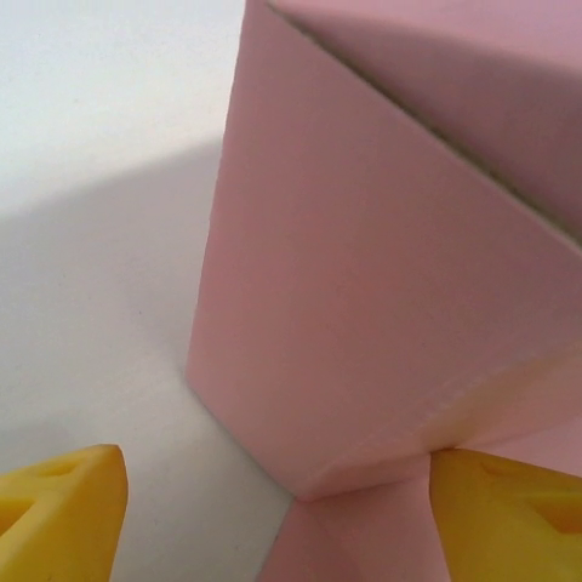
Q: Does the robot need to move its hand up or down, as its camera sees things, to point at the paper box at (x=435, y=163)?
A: Up, in its own frame.
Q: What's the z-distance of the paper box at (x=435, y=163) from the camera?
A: 5.0 cm from the camera.
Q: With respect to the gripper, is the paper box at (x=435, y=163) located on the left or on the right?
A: Easy: right.
